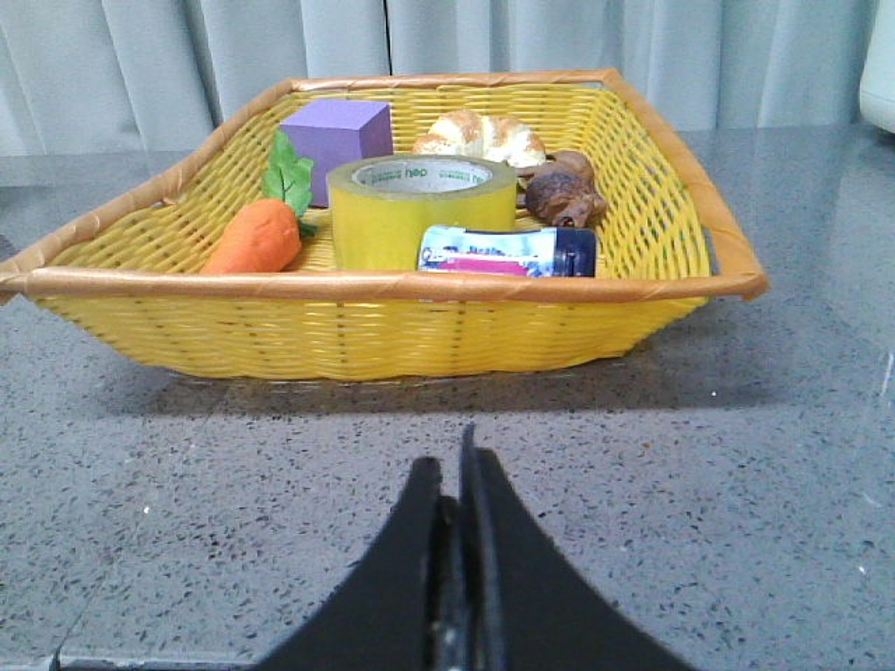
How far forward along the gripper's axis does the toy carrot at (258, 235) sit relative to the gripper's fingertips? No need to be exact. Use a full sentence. The remaining forward travel before the fingers are even with the toy carrot at (258, 235) is 27 cm.
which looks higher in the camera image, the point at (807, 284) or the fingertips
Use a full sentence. The point at (807, 284) is higher in the camera image.
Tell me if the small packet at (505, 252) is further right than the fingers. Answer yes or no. yes
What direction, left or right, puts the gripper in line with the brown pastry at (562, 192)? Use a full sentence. Compared with the jaws, the brown pastry at (562, 192) is off to the right.
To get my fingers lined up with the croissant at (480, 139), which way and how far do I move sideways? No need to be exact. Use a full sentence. The lateral move that lines the hand up with the croissant at (480, 139) is 2 cm to the right.
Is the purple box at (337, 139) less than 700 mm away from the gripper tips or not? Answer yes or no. yes
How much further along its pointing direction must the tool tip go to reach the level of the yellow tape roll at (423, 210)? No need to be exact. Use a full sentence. The forward offset of the yellow tape roll at (423, 210) from the gripper's fingertips along the tool axis is 25 cm.
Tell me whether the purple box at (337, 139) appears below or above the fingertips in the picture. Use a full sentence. The purple box at (337, 139) appears above the fingertips in the picture.
